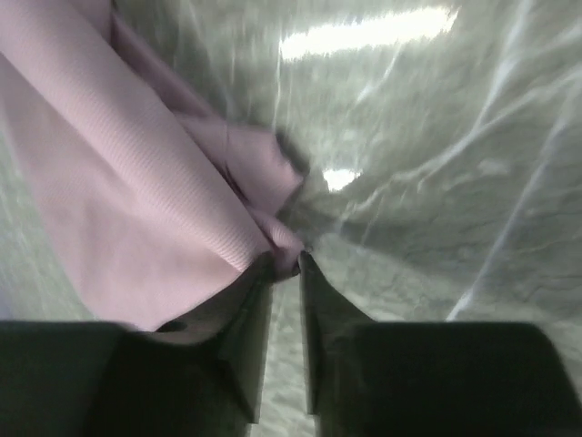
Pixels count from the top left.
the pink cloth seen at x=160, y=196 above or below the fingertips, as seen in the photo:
above
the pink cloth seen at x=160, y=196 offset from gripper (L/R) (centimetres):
left: 5.2
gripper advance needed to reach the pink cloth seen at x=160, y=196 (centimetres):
2.0
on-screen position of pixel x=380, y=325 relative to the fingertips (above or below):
below
